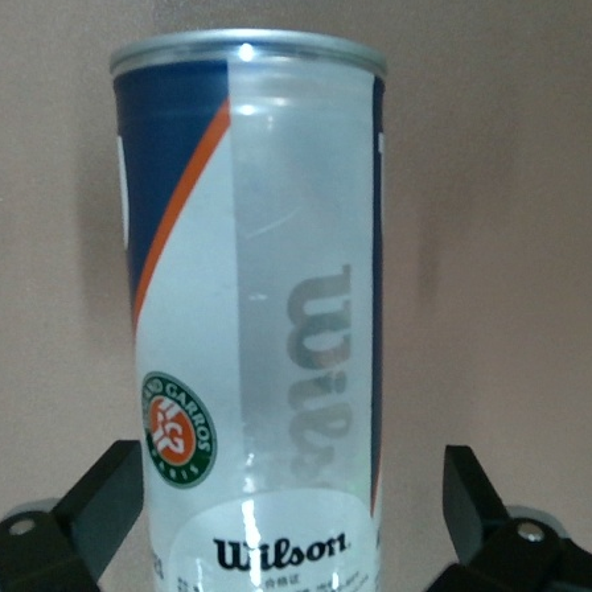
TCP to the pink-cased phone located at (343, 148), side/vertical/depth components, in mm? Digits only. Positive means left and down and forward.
pink-cased phone not visible
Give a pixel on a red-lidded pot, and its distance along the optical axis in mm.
not in the image
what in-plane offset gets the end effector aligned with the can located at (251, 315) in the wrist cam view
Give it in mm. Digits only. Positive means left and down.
(7, -58)
